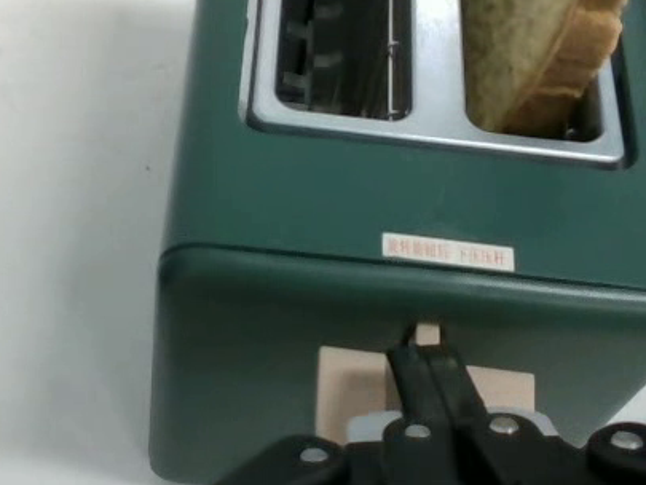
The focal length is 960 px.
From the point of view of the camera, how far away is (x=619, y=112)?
0.255 metres

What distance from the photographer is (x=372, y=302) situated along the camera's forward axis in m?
0.212

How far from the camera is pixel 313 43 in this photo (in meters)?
0.317

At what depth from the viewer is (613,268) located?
0.220m

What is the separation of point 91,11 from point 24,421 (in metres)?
0.231

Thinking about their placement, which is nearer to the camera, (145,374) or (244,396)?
(244,396)

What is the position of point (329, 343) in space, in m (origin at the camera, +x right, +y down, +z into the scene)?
(0.002, 0.024, 0.226)

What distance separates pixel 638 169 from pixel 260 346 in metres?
0.100

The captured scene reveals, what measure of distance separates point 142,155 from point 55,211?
0.167 ft

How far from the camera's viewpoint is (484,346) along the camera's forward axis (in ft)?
0.733

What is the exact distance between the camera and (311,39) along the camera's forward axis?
0.316m

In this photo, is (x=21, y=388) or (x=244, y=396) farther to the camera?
(x=21, y=388)

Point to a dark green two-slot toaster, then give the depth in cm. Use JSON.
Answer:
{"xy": [426, 281], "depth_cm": 21.2}

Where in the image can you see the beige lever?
(506, 390)

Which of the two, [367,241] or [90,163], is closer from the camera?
[367,241]

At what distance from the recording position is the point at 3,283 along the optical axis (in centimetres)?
40.3

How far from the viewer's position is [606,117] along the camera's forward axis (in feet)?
0.806

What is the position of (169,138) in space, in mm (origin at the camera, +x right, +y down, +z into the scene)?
(-73, -50, 462)

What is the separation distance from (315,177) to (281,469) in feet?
0.321
